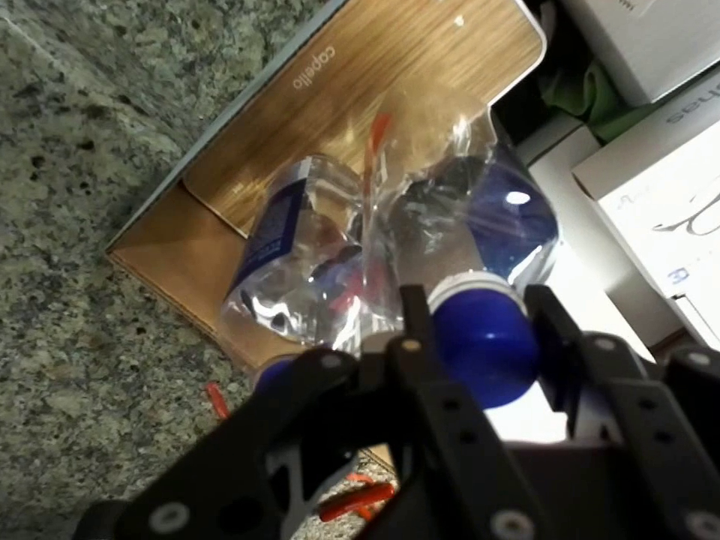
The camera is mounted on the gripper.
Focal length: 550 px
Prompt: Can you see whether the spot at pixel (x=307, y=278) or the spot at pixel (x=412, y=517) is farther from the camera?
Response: spot at pixel (x=307, y=278)

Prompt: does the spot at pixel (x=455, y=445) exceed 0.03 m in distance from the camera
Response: Yes

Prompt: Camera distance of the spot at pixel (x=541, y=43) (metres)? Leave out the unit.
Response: 0.292

